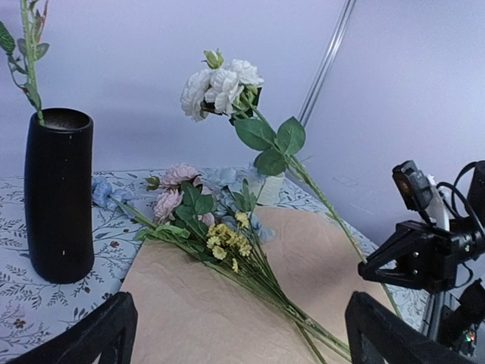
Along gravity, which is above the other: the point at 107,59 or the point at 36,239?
The point at 107,59 is higher.

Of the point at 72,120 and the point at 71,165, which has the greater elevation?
It's the point at 72,120.

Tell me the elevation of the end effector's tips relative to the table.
The drop is 22cm.

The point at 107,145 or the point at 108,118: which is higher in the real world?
The point at 108,118 is higher.

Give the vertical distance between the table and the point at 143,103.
Its height is 17cm.

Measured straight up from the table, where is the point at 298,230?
Its height is 2cm.

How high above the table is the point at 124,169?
It's 0cm up.

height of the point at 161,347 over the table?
It's 0cm up.

